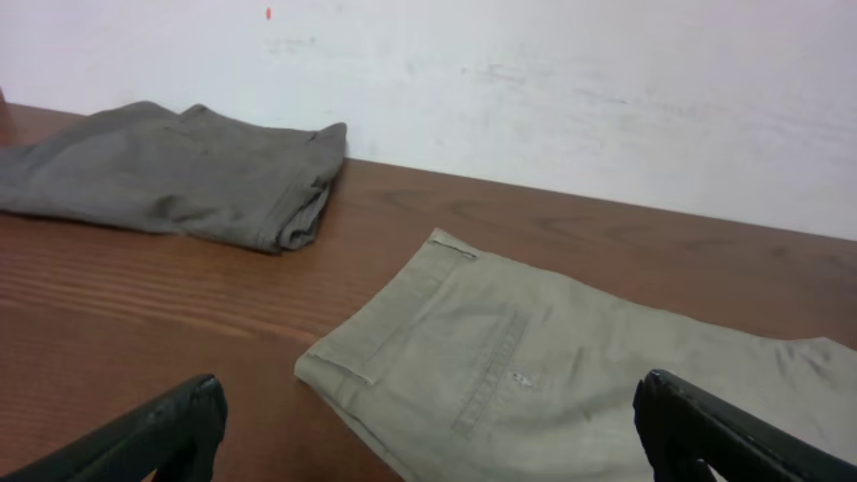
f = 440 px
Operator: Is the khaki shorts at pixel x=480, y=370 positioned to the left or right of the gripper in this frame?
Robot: right
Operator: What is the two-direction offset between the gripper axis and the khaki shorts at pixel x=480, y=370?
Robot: right 0.036 m and down 0.152 m
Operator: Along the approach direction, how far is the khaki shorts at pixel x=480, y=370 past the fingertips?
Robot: 0.174 m
